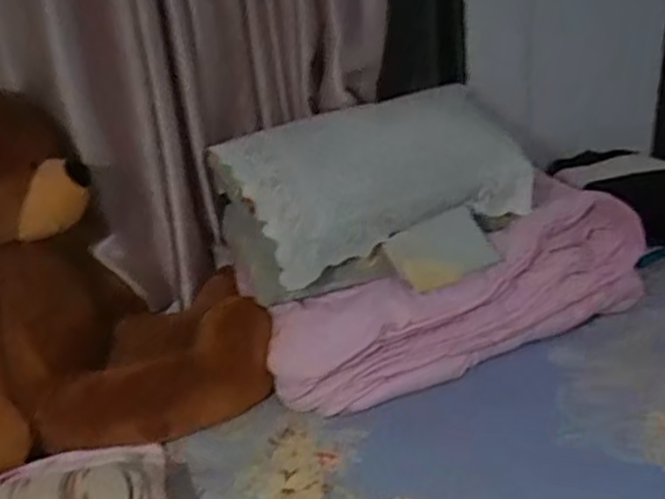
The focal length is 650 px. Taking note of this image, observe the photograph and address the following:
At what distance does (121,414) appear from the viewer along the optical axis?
123.1 centimetres

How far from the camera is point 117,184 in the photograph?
1425 mm

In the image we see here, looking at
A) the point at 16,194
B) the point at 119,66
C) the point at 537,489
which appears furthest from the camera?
the point at 119,66

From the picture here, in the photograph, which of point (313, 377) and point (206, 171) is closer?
point (313, 377)

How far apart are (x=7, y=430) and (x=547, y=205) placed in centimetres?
111.9

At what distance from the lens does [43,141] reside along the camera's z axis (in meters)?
1.185

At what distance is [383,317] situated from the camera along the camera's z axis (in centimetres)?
131.1

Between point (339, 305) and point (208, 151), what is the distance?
0.458m

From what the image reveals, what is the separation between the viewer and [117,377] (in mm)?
1229

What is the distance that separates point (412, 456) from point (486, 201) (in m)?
0.568

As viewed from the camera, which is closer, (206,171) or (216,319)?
(216,319)

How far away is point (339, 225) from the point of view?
1.319 m

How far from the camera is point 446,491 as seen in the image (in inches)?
42.43

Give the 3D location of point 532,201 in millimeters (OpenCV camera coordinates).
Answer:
(438, -105, 1462)

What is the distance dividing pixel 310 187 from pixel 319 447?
19.12 inches

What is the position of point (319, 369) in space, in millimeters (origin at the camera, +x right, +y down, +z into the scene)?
(-25, 233, 1267)

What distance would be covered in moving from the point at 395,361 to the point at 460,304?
0.577ft

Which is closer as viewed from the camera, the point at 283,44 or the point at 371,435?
the point at 371,435

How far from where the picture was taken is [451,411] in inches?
49.48

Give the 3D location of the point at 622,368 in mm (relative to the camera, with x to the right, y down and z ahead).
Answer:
(564, 231, 1305)

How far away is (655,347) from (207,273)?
0.996m

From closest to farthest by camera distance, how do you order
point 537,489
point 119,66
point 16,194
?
point 537,489
point 16,194
point 119,66

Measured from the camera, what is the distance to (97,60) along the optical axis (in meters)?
1.350
